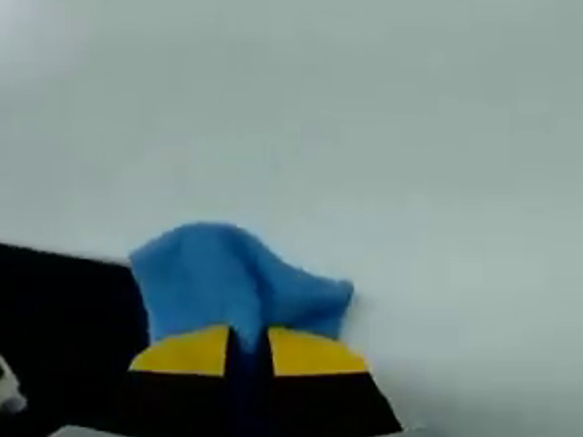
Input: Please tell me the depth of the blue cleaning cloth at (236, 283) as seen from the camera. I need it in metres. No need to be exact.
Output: ~0.12m
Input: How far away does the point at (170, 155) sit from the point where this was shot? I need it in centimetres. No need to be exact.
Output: ~18cm
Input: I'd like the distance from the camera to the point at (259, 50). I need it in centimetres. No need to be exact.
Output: ~19cm
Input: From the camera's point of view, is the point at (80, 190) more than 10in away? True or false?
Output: False
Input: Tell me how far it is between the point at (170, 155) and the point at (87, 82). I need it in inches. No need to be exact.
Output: ~3in
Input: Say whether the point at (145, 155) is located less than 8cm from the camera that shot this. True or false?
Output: False
